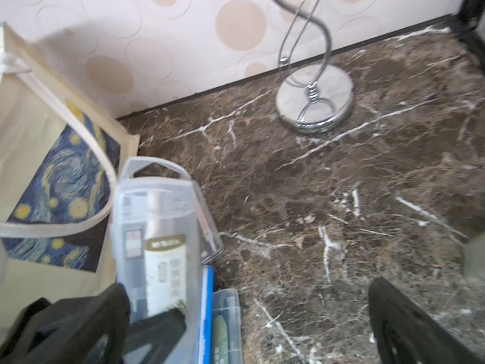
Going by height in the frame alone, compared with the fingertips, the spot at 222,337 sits lower.
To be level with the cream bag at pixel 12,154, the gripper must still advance 0.188 metres.
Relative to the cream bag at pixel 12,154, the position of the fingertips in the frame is lower.
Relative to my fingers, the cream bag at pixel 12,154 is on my left.
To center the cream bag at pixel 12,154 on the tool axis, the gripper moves 0.272 metres to the left and 0.039 metres down.
